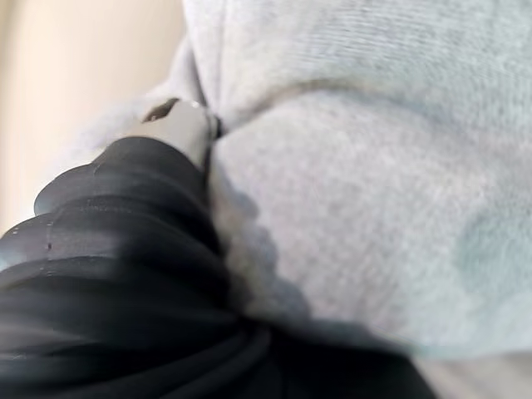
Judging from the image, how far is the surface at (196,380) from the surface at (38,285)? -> Approx. 0.050m.
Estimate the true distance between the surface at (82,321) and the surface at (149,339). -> Approx. 0.017m.
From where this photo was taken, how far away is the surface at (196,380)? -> Approx. 0.061m.
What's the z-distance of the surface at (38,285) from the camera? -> Approx. 0.071m.
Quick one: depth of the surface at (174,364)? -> Approx. 0.063m.
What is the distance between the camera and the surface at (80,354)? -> Approx. 0.060m.
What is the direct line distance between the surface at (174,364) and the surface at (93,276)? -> Approx. 0.031m.
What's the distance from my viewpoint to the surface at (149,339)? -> Approx. 0.066m.
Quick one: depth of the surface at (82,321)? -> Approx. 0.063m.
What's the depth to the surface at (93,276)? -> Approx. 0.069m.
